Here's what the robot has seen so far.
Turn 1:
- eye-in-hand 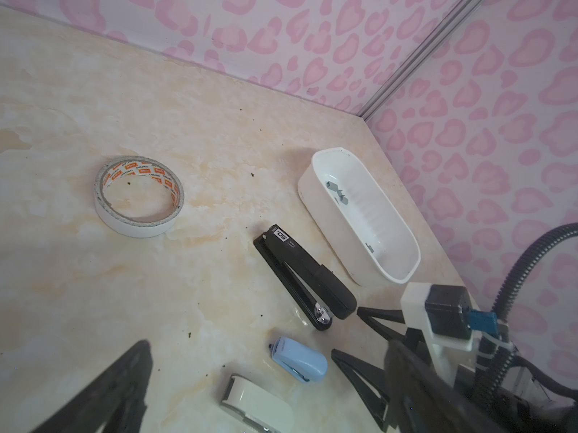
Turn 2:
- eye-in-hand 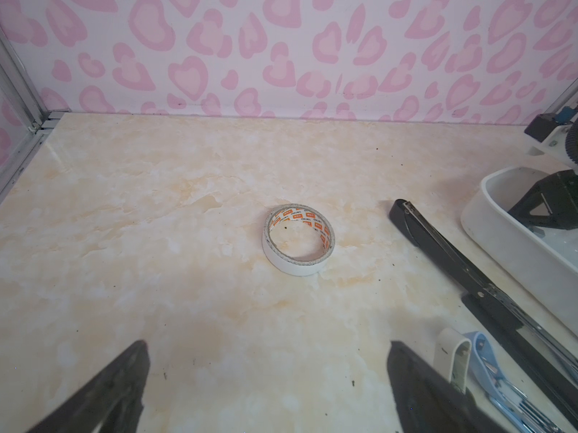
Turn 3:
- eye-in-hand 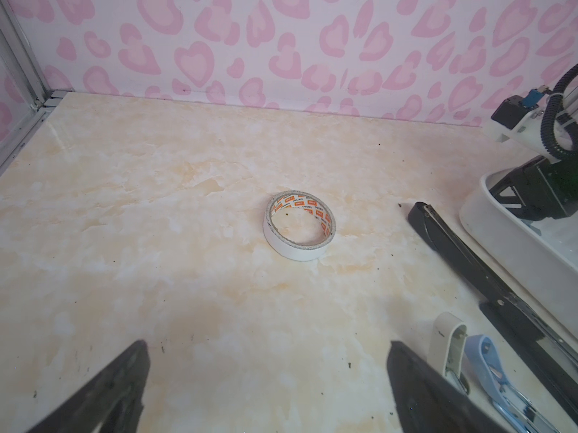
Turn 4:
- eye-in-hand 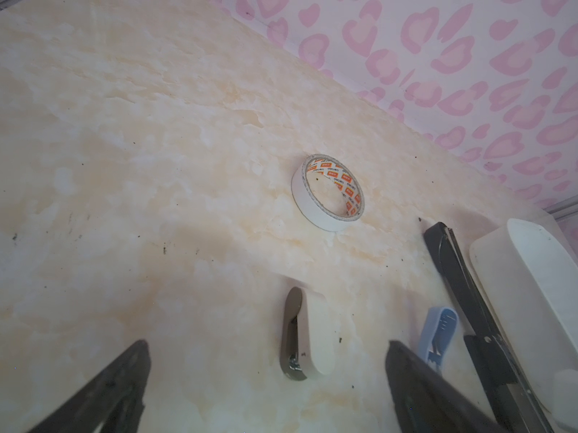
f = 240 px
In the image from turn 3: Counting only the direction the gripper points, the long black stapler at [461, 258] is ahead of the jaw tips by 18.8 cm.
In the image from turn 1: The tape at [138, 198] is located 26.0 cm from the end effector's fingertips.
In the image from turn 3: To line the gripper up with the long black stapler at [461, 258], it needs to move 25.1 cm to the right.
